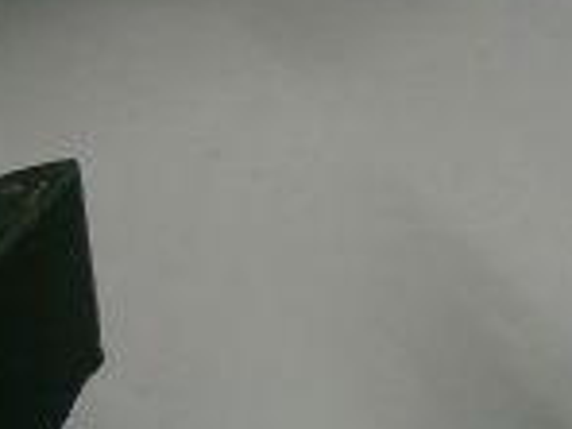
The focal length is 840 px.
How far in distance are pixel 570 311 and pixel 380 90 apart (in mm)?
74

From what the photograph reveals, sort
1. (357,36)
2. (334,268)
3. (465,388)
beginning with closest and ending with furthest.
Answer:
(465,388) → (334,268) → (357,36)

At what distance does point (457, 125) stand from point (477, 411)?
70 mm

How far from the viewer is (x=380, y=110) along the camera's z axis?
203 mm

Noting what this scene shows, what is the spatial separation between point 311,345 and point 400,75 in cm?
7.4

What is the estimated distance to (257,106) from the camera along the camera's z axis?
0.215 metres

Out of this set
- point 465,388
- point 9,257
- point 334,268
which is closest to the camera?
point 9,257

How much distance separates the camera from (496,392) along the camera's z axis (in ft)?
0.511

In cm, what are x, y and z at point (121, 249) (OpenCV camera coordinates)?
(-3.8, 0.8, 20.3)

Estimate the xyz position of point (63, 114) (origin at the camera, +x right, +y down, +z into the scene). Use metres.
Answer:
(-0.060, -0.027, 0.235)

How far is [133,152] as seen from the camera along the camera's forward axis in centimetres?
21.9

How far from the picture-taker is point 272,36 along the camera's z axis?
22.8 cm

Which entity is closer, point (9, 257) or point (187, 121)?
point (9, 257)

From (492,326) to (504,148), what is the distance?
0.044 meters

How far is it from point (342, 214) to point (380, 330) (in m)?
0.031

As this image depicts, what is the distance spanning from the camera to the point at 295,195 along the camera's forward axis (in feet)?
0.643

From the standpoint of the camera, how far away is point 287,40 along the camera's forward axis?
8.87 inches

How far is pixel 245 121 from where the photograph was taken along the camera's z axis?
0.213 meters

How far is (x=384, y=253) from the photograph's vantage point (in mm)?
180

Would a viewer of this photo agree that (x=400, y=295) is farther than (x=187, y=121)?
No

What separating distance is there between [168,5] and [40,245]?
0.561 feet

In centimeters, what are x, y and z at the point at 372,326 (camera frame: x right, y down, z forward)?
(1.8, 2.3, 17.1)
